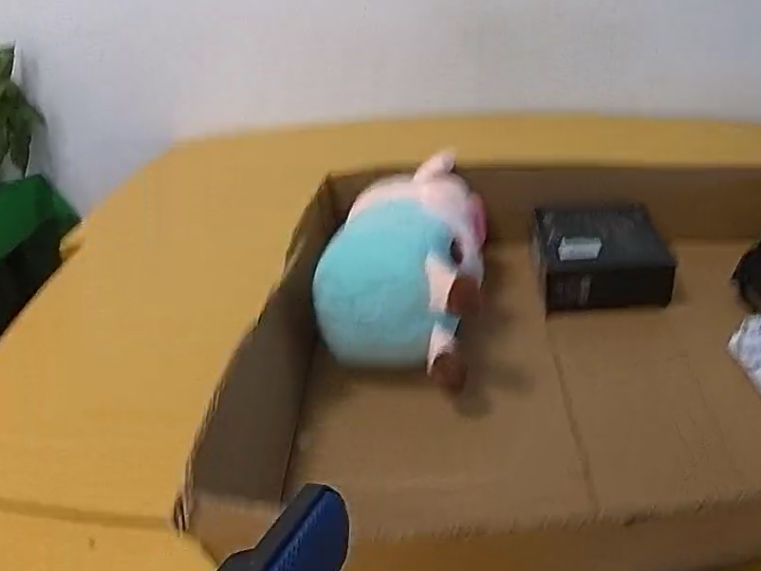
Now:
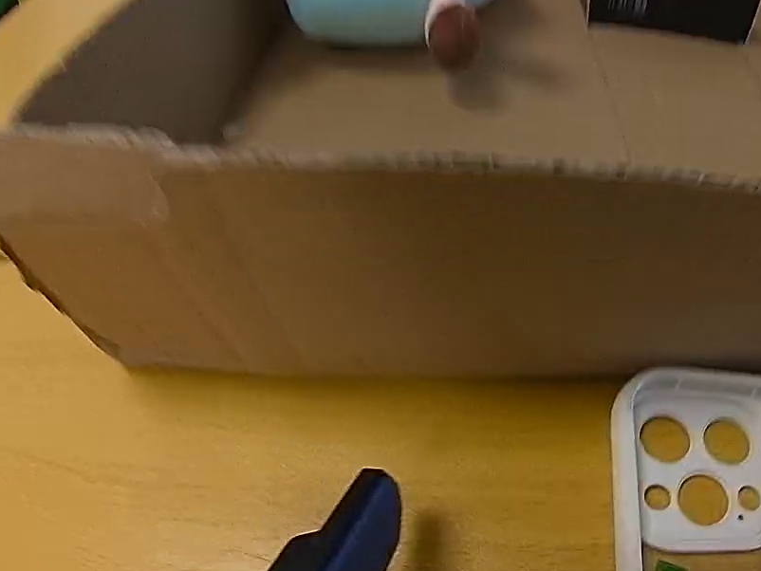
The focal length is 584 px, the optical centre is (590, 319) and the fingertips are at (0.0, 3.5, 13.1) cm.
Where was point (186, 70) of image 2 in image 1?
[269, 404]
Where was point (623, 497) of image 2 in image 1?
out of view
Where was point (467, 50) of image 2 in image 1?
[459, 383]
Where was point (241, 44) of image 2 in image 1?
[295, 367]
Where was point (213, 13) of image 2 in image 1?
[276, 353]
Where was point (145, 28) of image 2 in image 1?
[242, 386]
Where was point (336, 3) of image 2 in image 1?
[363, 348]
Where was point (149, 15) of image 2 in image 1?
[240, 373]
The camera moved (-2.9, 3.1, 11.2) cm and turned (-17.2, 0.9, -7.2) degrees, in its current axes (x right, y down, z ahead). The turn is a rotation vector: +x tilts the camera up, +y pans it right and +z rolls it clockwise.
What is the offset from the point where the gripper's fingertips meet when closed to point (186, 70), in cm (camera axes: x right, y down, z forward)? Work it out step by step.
Match in image 1: (269, 404)
Lens distortion: too large to triangulate
Depth by eye ≈ 16.0 cm
Right of the camera ≈ -14.7 cm
Down from the camera ≈ -9.0 cm
From the fingertips = (right, down, depth) - fingertips = (-14.7, -9.0, 16.0) - (0.0, 3.5, 13.1) = (-14.7, -12.5, 2.9) cm
Is that point where the fingertips would close? no
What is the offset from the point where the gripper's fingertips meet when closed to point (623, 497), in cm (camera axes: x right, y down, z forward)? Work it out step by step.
Match in image 1: out of view, so can't triangulate
Depth by eye ≈ 13.6 cm
Right of the camera ≈ 0.8 cm
Down from the camera ≈ 4.3 cm
From the fingertips = (right, down, depth) - fingertips = (0.8, 4.3, 13.6) - (0.0, 3.5, 13.1) = (0.8, 0.8, 0.5) cm
Is that point where the fingertips would close? yes
